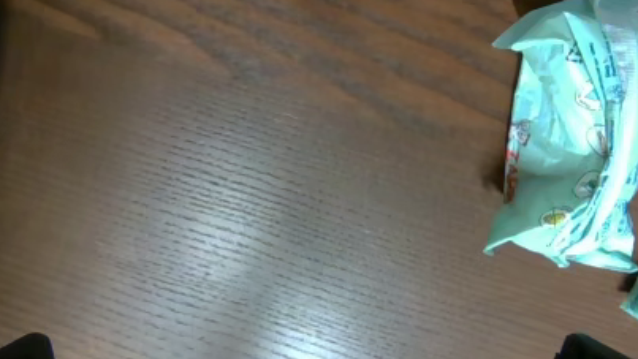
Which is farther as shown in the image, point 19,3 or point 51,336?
point 51,336

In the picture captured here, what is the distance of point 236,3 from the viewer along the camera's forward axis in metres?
0.224

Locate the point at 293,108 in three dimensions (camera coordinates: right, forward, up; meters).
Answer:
(-0.012, 0.237, 0.033)

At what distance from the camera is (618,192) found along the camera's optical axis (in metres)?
0.199

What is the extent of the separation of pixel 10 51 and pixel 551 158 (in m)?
0.245

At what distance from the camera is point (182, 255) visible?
0.853ft

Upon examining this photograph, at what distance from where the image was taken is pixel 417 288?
0.261 metres

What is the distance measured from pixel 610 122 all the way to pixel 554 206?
3.7 cm

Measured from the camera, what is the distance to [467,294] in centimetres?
26.1

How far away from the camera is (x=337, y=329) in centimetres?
26.9

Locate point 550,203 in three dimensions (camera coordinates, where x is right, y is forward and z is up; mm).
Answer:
(92, 208, -10)

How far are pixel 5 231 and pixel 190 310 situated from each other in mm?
104

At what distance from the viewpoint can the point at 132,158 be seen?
0.808ft

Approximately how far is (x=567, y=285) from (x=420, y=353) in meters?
0.081

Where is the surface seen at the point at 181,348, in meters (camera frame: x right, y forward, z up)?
(-0.075, 0.276, -0.092)

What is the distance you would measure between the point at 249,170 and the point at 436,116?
0.090m

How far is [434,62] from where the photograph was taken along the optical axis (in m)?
0.229

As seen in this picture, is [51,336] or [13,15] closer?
[13,15]

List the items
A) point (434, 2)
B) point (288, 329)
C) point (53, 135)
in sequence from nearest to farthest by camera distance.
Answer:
point (434, 2)
point (53, 135)
point (288, 329)

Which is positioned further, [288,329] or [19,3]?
[288,329]

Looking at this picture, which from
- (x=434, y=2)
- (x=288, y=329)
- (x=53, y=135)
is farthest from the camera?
(x=288, y=329)

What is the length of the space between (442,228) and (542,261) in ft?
0.172

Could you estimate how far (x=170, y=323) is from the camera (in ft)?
0.892
